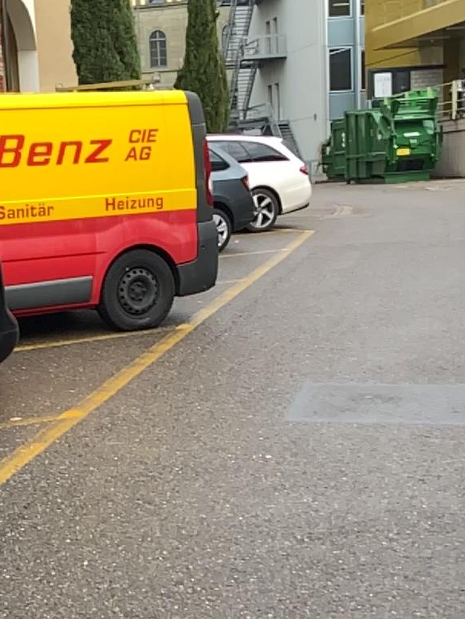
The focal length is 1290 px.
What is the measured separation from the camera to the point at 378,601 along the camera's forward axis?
423 centimetres

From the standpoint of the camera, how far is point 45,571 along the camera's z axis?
448 cm

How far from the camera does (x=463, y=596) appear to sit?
167 inches

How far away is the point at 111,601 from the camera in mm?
4231
